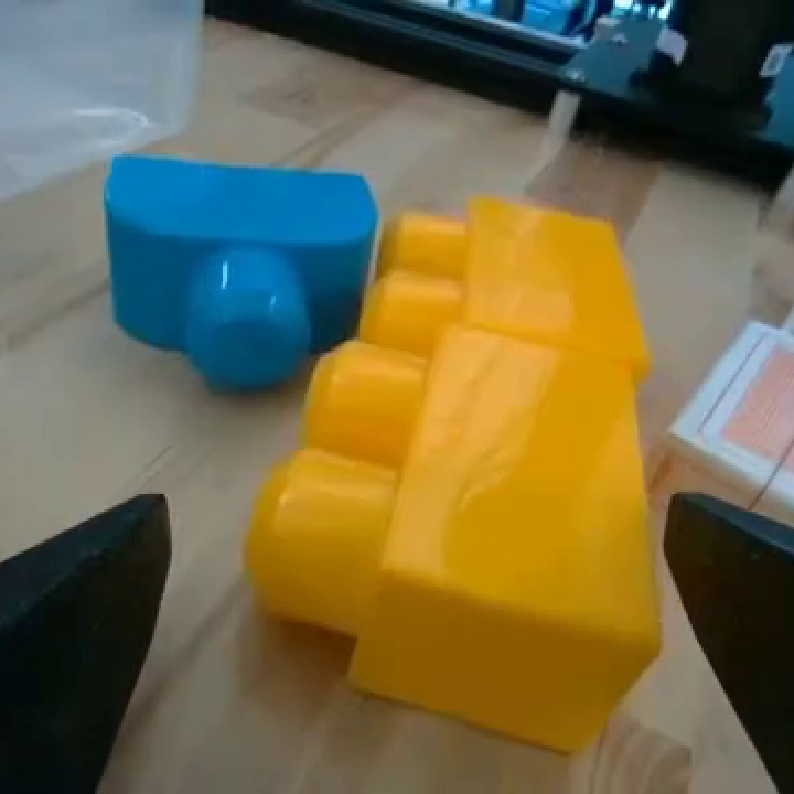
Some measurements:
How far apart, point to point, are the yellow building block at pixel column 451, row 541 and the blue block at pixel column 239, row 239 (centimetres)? 8.7 centimetres
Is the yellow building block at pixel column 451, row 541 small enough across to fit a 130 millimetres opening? Yes
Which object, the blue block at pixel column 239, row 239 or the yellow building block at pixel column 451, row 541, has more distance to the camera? The blue block
